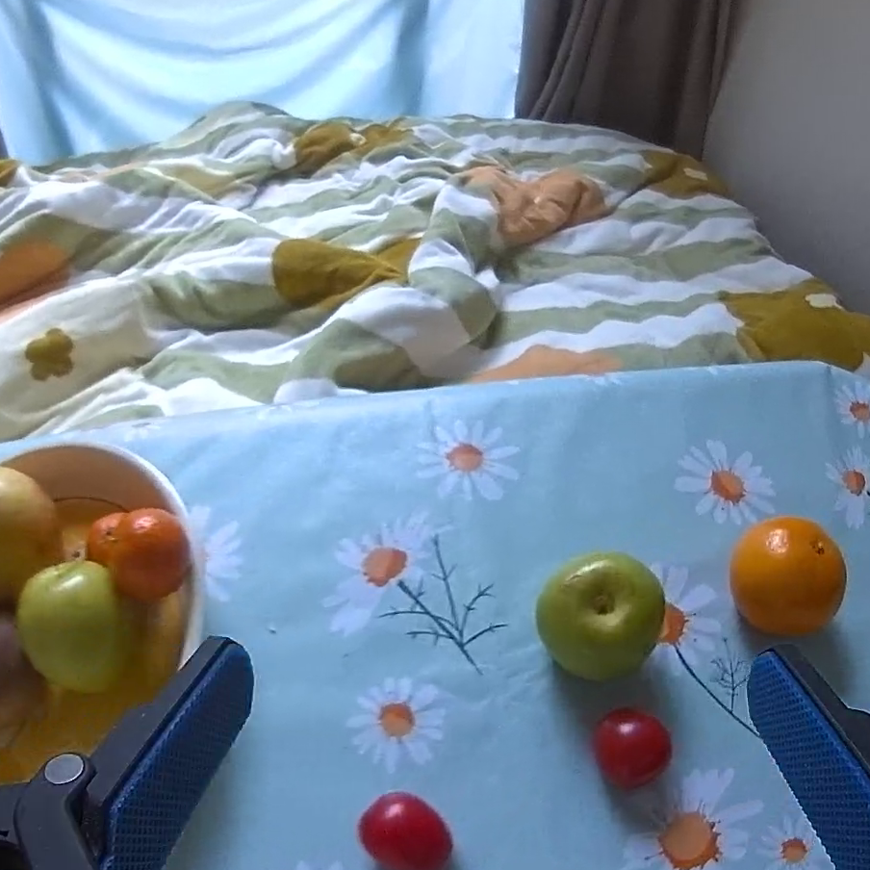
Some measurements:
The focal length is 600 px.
Edge to edge, how wide is the green apple @ [601, 608], in cm?
approximately 5 cm
Tell me how far it is between the fruit bowl @ [92, 478] and the large orange @ [787, 565]. (in cm)
approximately 34 cm
Find the real distance, not the image one, between the kiwi @ [12, 691] and the green apple @ [601, 608]. (in cm)
approximately 25 cm
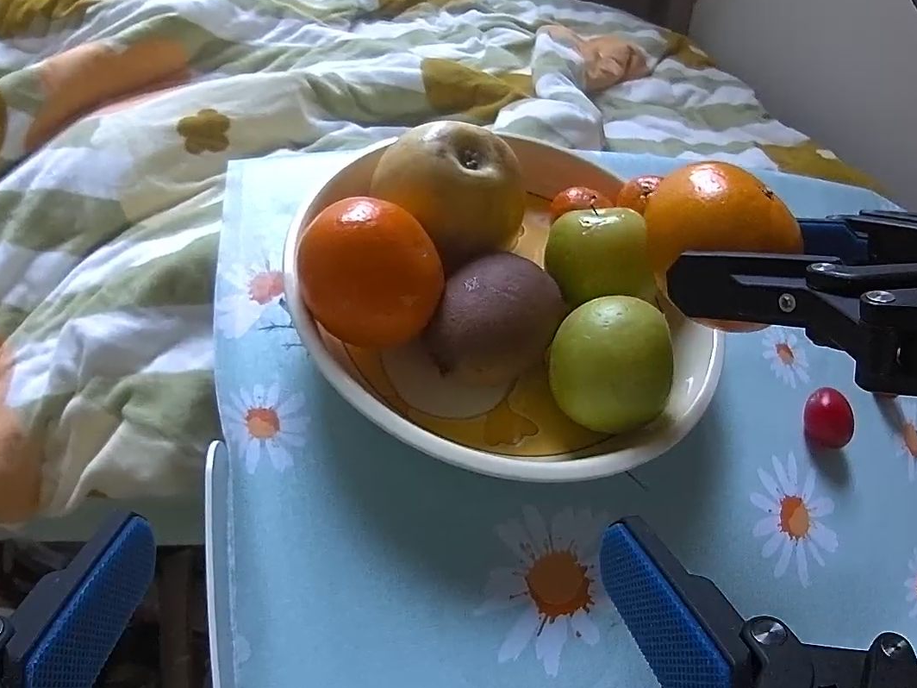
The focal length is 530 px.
Edge to edge, how wide is the kiwi @ [501, 309], in cm?
approximately 5 cm
Tell me how far it is between the kiwi @ [501, 309] and the fruit bowl @ [510, 430]. (in cm)
approximately 5 cm
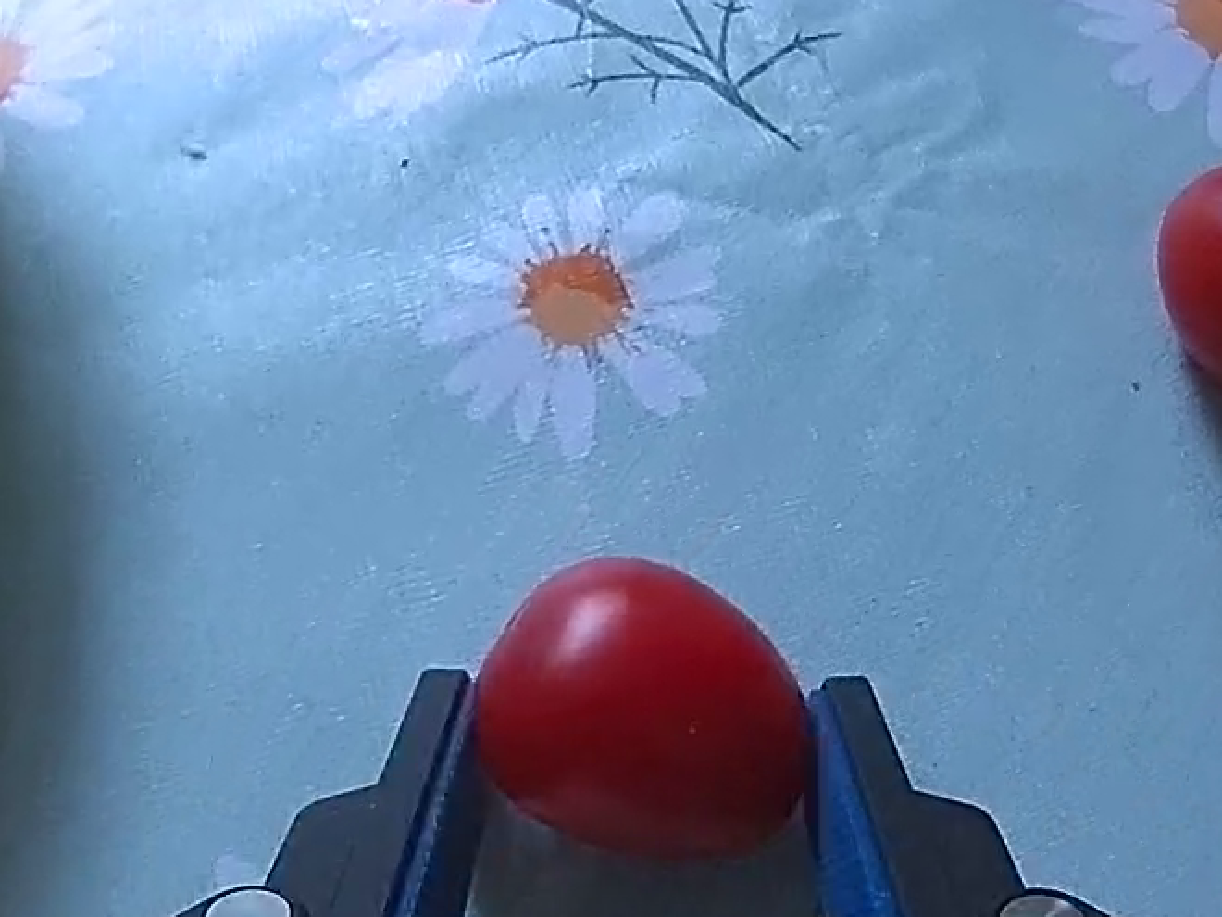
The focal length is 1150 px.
Edge to edge, how wide is the red tomato @ [639, 716], in cm?
approximately 3 cm
